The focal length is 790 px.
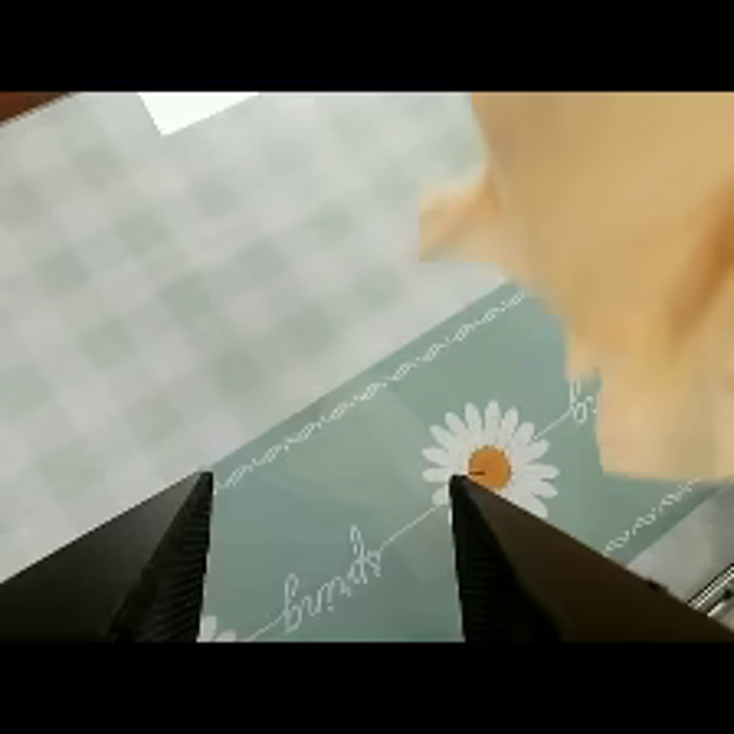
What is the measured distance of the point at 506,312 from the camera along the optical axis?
744 millimetres

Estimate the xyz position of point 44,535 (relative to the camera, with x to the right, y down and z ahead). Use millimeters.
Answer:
(-232, 122, 613)

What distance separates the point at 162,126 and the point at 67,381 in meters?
0.27

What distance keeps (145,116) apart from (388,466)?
0.40 m

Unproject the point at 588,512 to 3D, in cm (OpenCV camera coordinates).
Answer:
(21.6, 11.7, 69.2)

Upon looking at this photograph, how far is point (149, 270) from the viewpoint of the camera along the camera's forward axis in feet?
2.29

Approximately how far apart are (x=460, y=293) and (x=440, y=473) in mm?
175

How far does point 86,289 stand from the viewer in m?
0.68

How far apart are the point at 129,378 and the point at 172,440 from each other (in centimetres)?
6.5

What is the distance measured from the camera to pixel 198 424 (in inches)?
26.07

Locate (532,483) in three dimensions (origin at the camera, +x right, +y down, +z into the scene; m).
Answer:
(0.168, 0.091, 0.693)

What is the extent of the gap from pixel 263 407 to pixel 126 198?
0.767 feet

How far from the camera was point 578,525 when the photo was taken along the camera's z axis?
68.8 cm

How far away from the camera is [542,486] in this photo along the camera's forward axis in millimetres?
694

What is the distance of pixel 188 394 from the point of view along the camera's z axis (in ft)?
2.19

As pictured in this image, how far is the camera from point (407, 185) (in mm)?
770

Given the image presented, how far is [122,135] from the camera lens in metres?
0.74

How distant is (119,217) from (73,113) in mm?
120
